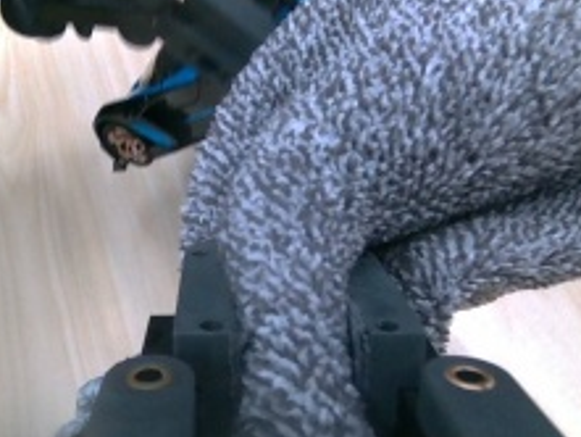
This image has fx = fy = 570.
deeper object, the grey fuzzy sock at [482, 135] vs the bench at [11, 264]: The bench.
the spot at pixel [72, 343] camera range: 0.23 metres.
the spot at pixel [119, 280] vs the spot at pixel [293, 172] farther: The spot at pixel [119, 280].
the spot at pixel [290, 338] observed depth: 0.08 metres.
